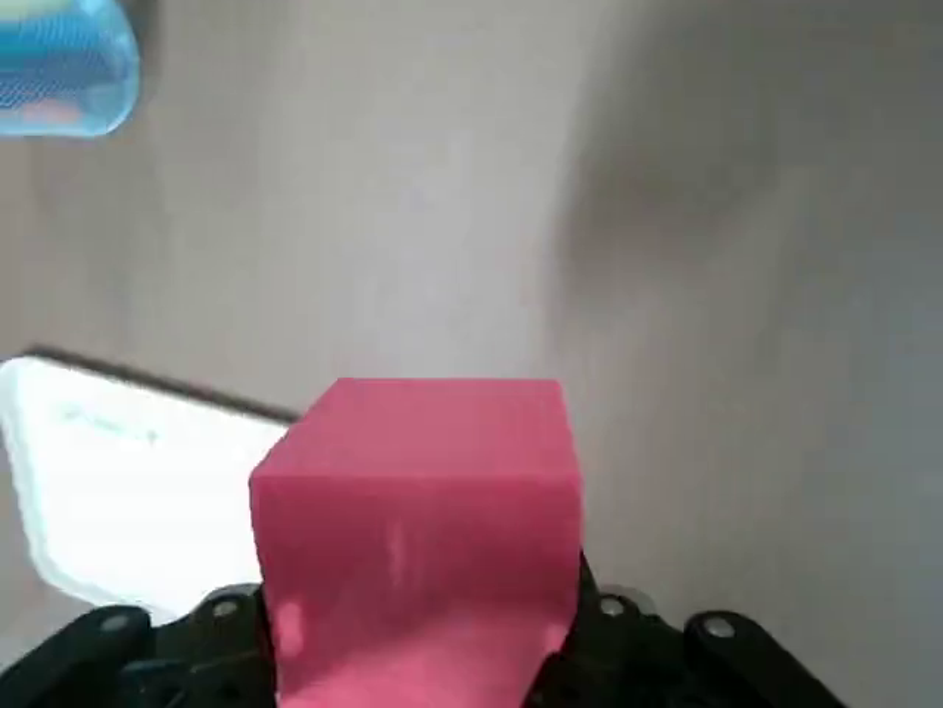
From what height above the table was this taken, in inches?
around 11.3 inches
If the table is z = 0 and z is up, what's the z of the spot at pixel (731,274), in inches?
around 0.0 inches
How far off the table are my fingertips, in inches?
around 6.6 inches
